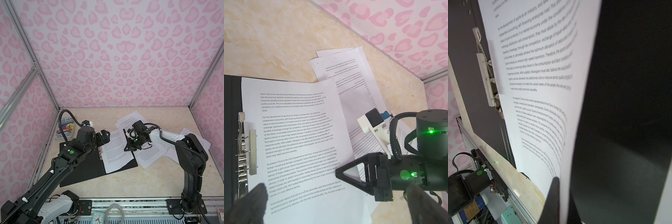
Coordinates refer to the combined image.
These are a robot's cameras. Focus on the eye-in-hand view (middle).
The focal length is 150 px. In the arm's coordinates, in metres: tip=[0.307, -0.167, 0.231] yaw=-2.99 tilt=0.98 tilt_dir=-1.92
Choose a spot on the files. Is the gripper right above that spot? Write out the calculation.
Files: pixel (304, 136)
Where the gripper would land: (261, 176)
Error right in the picture ≈ 0.075 m
Error up in the picture ≈ 0.073 m
Picture right, in the arm's axes = (cos(yaw), sin(yaw)) = (cos(-2.99), sin(-2.99)) = (-0.989, -0.151)
Picture up, in the arm's axes = (-sin(yaw), cos(yaw)) = (0.151, -0.989)
Move = error right * picture right + error up * picture up = 0.075 * (-0.989, -0.151) + 0.073 * (0.151, -0.989) = (-0.063, -0.084) m
Goal = tip + move = (0.307, -0.167) + (-0.063, -0.084) = (0.244, -0.251) m
Length of the move = sqrt((-0.063)^2 + (-0.084)^2) = 0.105 m
Lined up (within 0.02 m)? 0.105 >= 0.02, so no
